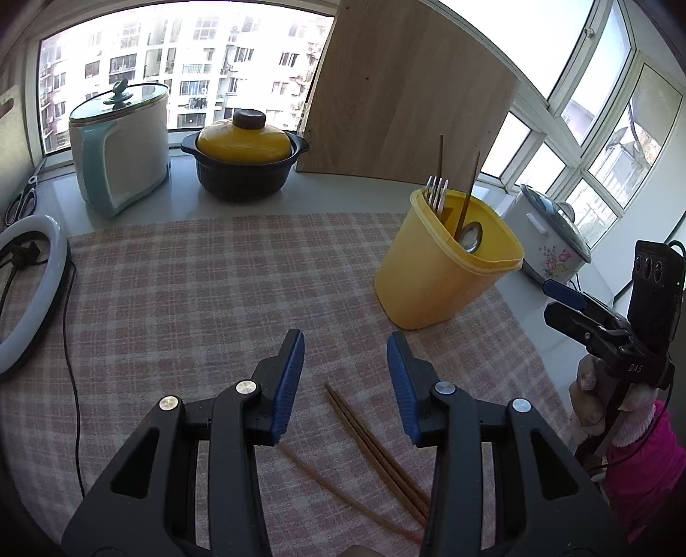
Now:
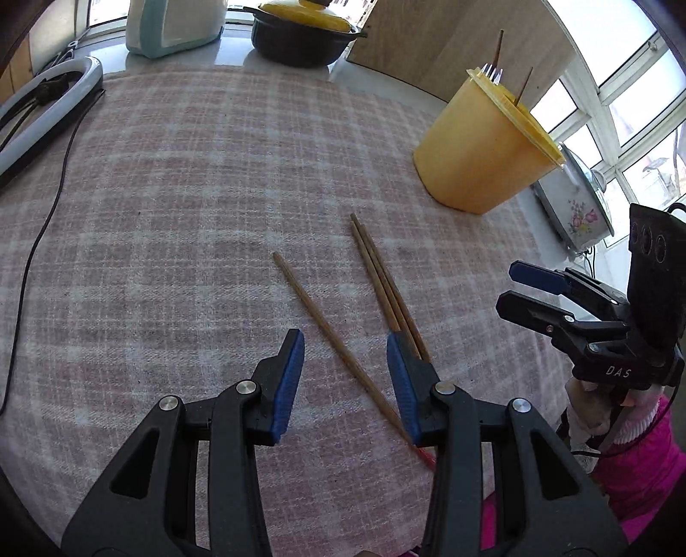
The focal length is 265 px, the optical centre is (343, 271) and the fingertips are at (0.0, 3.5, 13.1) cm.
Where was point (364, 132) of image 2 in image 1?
[323, 276]
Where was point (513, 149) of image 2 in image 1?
[463, 283]
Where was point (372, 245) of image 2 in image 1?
[346, 406]
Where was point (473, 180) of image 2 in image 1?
[433, 304]
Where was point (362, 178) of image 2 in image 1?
[329, 336]
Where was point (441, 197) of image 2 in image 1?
[406, 323]
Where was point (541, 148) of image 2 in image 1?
[488, 273]
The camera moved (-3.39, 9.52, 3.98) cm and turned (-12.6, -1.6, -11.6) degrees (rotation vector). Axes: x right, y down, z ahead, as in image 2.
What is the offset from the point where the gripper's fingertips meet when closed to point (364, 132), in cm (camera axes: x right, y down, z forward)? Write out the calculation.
In image 1: (323, 276)
Lens distortion: too large to triangulate
Depth ≈ 28.1 cm
Right of the camera ≈ 2.5 cm
Down from the camera ≈ -16.3 cm
From the fingertips = (right, down, depth) - fingertips = (2.5, -16.3, 28.1) - (0.0, 3.5, 13.1) = (2.5, -19.8, 15.0) cm
Between the fingers? no
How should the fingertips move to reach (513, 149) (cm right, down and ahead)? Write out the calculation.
In image 1: (463, 283)
Lens distortion: too large to triangulate
Depth ≈ 18.6 cm
Right of the camera ≈ 15.6 cm
Down from the camera ≈ -11.1 cm
From the fingertips = (right, down, depth) - fingertips = (15.6, -11.1, 18.6) - (0.0, 3.5, 13.1) = (15.6, -14.6, 5.5) cm
Between the fingers? no
